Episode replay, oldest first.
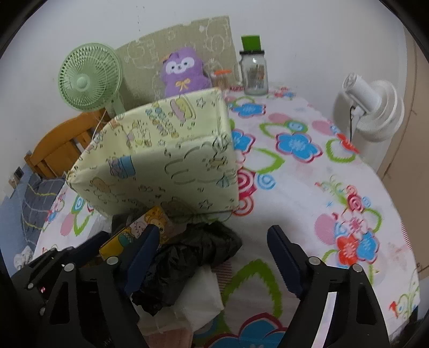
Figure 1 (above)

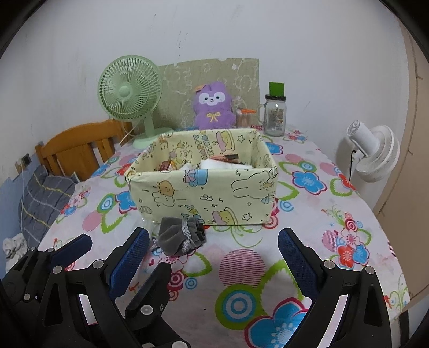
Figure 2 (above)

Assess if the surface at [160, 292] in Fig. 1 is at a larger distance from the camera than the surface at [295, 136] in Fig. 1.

no

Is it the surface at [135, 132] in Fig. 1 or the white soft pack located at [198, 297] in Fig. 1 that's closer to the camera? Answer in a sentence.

It's the white soft pack located at [198, 297] in Fig. 1.

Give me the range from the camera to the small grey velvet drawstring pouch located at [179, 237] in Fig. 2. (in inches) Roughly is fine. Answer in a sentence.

The small grey velvet drawstring pouch located at [179, 237] in Fig. 2 sits about 8in away.

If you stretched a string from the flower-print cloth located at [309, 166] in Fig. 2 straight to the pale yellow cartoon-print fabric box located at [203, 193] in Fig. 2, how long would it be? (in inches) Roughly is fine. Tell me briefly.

Just about 12in.

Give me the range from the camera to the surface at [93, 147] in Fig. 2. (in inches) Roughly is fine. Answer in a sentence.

That's 28in.

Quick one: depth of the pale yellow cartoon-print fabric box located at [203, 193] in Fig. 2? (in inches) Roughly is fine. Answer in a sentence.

Its depth is about 8in.

